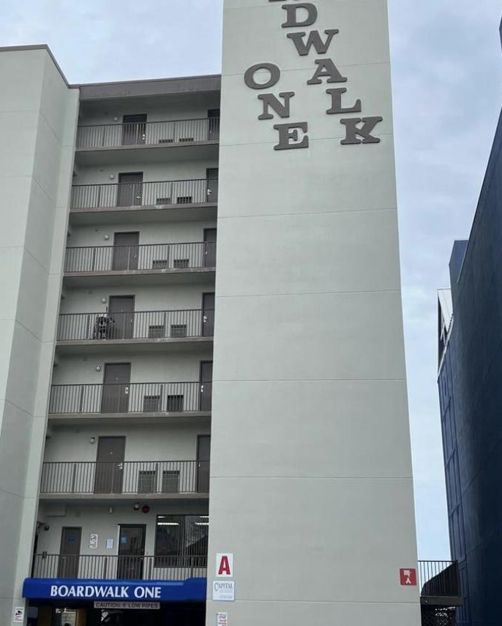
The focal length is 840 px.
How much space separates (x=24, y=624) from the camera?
24.8 meters

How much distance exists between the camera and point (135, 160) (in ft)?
98.2

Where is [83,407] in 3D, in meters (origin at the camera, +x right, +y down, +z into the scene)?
(-5.40, 3.03, 27.28)

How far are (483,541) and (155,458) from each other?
1628cm

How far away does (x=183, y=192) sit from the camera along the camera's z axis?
96.3 feet

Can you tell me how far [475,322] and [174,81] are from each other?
53.3 ft

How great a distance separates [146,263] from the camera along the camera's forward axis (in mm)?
28896

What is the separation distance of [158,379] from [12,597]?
7.75 meters

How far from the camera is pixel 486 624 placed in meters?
35.0

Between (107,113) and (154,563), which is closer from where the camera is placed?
(154,563)

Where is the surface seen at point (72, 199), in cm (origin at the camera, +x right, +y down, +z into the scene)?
(-635, -406, 2962)

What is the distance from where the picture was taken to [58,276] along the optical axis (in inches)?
1103

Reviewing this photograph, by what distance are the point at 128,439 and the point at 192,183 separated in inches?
359

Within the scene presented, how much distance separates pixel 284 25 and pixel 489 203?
1028 cm

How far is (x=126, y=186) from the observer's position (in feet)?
97.9

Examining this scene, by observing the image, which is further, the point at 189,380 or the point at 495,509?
the point at 495,509

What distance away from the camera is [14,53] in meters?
28.3

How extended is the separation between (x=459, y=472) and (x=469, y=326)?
1103cm

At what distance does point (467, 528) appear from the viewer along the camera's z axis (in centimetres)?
4185

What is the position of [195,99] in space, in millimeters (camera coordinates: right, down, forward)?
(-1993, -7695, 29751)
